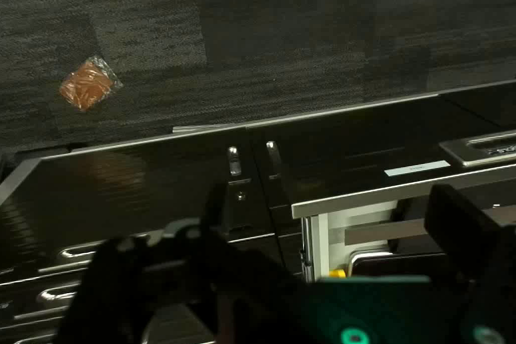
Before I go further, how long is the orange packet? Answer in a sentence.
I make the orange packet about 18.6 centimetres.
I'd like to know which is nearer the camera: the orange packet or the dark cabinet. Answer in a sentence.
Pretty sure it's the dark cabinet.
